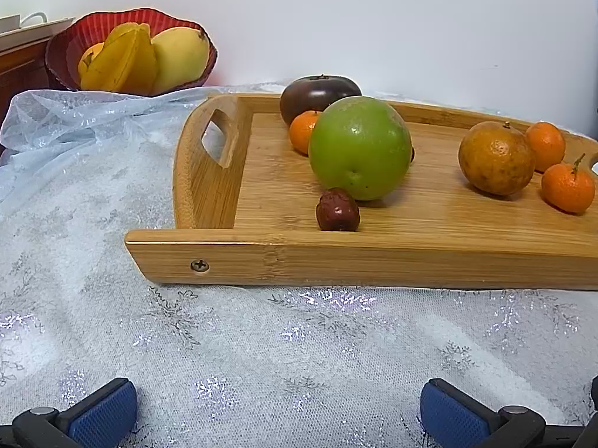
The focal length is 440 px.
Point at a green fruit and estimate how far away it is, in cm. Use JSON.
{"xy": [360, 140], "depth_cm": 21.5}
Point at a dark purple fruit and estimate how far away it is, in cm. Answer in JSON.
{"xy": [337, 209], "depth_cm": 20.2}
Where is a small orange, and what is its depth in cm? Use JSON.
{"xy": [549, 146], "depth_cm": 29.5}
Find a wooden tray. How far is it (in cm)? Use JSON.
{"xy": [246, 209], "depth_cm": 23.7}
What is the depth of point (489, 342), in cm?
17.7
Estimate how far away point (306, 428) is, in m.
0.145
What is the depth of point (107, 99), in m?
0.379
